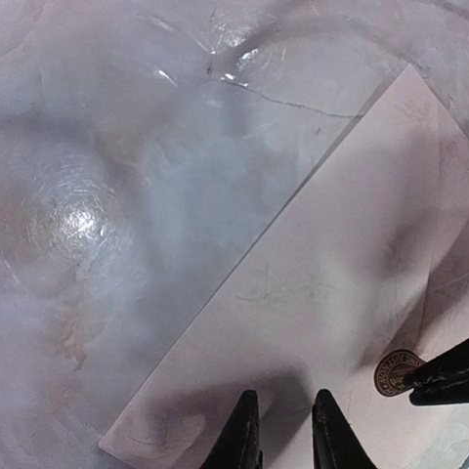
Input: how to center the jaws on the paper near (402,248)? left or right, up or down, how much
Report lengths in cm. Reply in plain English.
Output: Shift 4.0 cm right and 3.3 cm up.
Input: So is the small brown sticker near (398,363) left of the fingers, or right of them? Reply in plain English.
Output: Should be right.
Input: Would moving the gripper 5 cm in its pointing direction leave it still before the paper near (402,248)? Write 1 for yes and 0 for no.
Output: 0
